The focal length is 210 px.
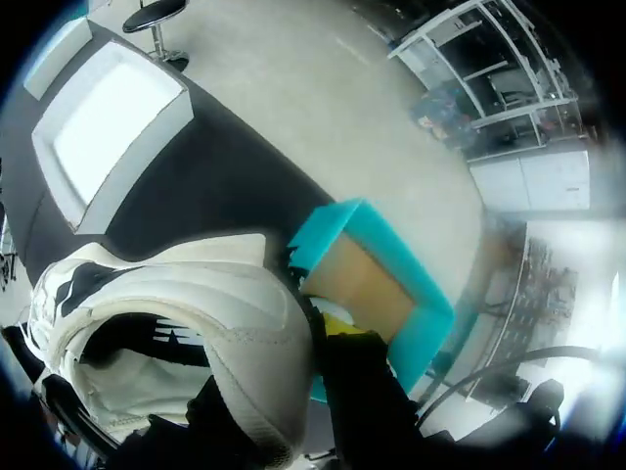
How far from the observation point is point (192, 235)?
0.327 m

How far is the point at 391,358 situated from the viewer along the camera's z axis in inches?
17.44

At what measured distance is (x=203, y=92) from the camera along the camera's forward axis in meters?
0.315

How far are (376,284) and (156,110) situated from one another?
1.812ft

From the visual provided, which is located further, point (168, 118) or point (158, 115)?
point (168, 118)

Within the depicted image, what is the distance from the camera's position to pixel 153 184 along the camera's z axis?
11.64 inches

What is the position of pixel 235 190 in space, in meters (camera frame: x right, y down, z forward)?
(-0.129, -0.083, 0.354)

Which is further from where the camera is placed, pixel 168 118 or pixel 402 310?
pixel 402 310

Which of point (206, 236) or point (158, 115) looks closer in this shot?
point (158, 115)

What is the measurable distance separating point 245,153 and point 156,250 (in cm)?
24.6

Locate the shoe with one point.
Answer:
(167, 305)

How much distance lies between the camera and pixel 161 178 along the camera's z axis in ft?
0.989

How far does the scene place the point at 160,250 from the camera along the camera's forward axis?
12.04 inches

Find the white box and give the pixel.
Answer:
[109,128]

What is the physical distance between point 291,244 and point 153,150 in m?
0.313

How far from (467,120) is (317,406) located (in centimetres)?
238.4

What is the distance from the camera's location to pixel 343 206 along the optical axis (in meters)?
0.288

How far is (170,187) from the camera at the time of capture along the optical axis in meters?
0.309

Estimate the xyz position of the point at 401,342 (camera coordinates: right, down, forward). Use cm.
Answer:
(25.3, 28.2, 45.8)
